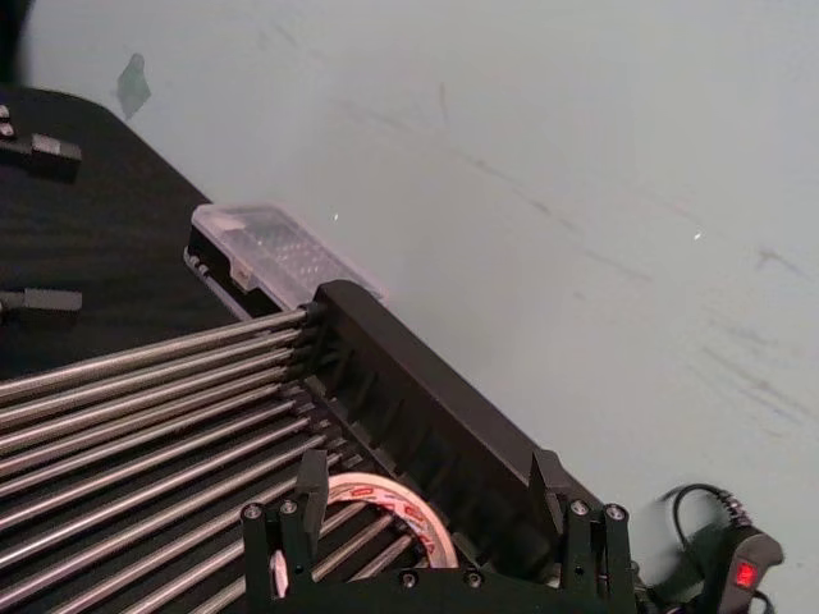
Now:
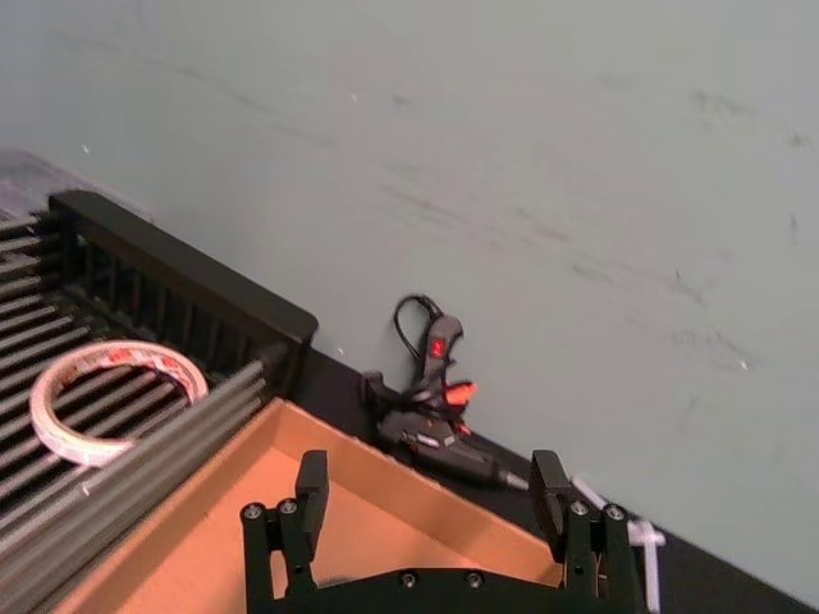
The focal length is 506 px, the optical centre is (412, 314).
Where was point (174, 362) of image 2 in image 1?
[419, 514]
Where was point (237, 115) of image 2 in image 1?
[526, 222]
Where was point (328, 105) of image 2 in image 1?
[654, 237]
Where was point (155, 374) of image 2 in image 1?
[391, 518]
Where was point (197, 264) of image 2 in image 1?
[471, 405]
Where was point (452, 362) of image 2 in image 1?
[758, 596]
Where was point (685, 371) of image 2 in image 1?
out of view
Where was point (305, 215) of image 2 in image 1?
[580, 350]
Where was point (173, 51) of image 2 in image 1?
[467, 141]
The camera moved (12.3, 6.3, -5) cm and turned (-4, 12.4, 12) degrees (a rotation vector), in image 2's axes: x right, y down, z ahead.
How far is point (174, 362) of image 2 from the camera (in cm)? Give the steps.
Same point in image 1: (419, 514)
Lens distortion: small
With the camera's turn undone = (419, 514) rotated by (4, -12.4, -12) degrees = (348, 482)
Disparity in x = 348 - 174 = 174 px
Pixels from centre = 348 - 412 = -64 px
Depth = (focal length · move right - pixels from centre · move ahead) / disparity = (506 · 12.3 - (-64) · (-5)) / 174 = (6223.8 - 320) / 174 = 5903.8 / 174 = 33.9 cm
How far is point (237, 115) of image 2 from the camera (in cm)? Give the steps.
Same point in image 1: (526, 222)
Lens distortion: small
With the camera's turn undone = (526, 222) rotated by (4, -12.4, -12) degrees = (391, 177)
Disparity in x = 391 - 237 = 154 px
Pixels from centre = 391 - 412 = -21 px
Depth = (focal length · move right - pixels from centre · move ahead) / disparity = (506 · 12.3 - (-21) · (-5)) / 154 = (6223.8 - 105) / 154 = 6118.8 / 154 = 39.7 cm
